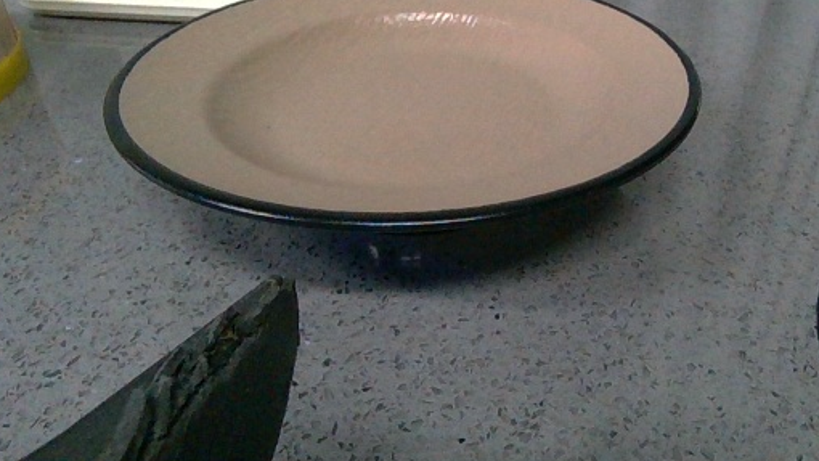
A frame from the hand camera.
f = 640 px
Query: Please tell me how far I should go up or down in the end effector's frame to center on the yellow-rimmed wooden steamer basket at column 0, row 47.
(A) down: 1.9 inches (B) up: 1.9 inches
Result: A
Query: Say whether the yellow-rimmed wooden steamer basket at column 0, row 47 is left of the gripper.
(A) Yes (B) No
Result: A
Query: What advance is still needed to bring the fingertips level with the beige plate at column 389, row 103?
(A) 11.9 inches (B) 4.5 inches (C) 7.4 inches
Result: C
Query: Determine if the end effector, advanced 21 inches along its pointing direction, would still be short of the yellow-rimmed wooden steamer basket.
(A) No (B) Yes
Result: A
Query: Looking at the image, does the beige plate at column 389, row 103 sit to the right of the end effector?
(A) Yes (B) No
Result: B
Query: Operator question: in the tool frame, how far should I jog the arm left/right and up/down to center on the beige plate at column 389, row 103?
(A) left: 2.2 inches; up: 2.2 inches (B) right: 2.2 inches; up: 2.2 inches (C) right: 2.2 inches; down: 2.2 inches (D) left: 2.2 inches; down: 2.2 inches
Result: D
